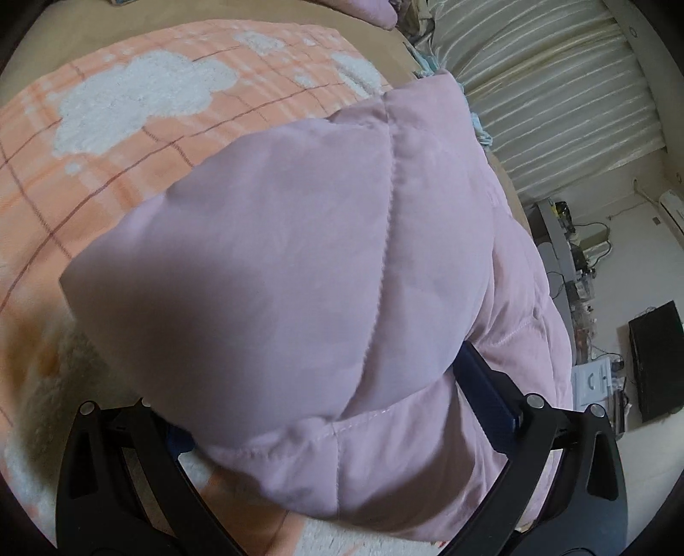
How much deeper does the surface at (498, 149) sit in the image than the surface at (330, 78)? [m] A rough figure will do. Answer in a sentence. The surface at (498, 149) is 1.8 m farther back.
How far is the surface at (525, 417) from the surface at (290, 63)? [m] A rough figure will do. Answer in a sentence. That's roughly 0.3 m.
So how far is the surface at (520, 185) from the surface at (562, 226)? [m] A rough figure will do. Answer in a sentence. That's roughly 0.6 m.
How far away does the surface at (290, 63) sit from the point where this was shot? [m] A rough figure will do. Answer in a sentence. Its depth is about 0.2 m.
